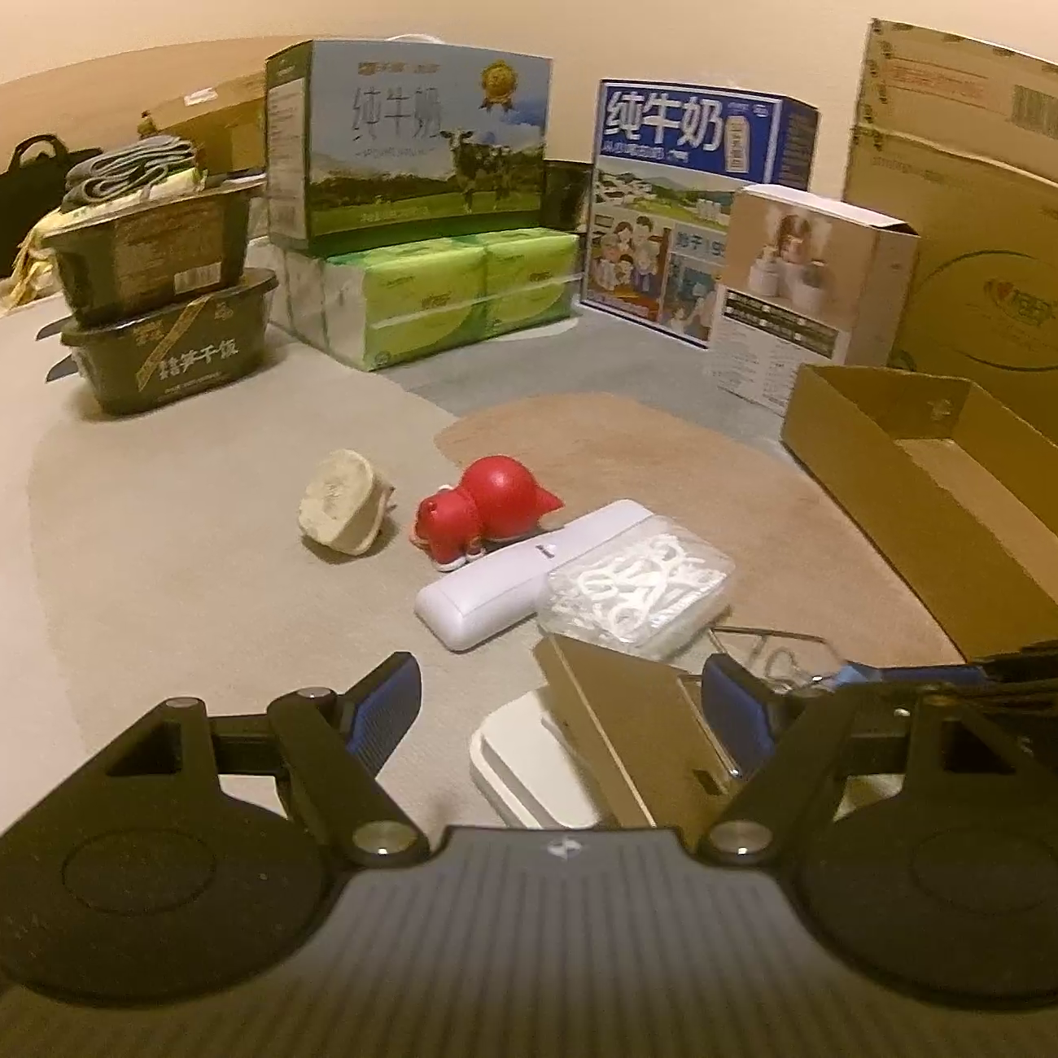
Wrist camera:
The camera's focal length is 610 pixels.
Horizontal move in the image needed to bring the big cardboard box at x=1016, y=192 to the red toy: left.
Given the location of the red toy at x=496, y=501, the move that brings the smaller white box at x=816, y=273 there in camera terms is 0.227 m left, 0.178 m down and 0.115 m back.
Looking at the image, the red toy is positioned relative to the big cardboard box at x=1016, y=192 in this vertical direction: down.
